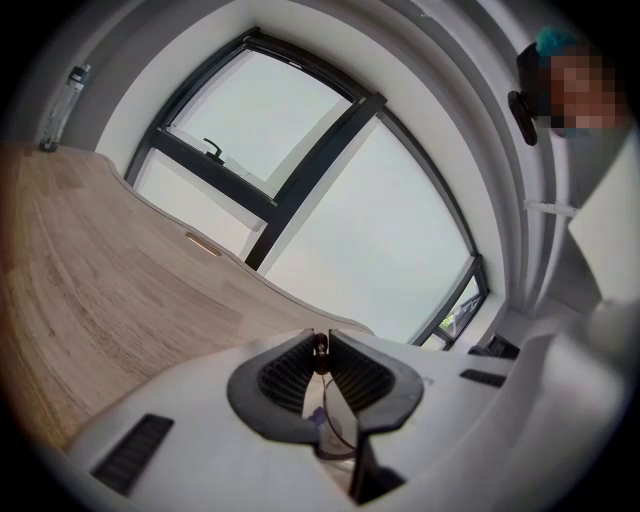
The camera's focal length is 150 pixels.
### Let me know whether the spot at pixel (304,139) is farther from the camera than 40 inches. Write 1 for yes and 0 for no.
0

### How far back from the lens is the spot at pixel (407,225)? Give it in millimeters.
922 millimeters

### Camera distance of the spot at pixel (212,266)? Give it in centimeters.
30.2 centimeters

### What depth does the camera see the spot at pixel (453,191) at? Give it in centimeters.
85.1 centimeters

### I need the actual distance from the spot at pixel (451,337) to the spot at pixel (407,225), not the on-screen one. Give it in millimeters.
1834 millimeters

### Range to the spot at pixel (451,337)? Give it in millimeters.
1483 millimeters

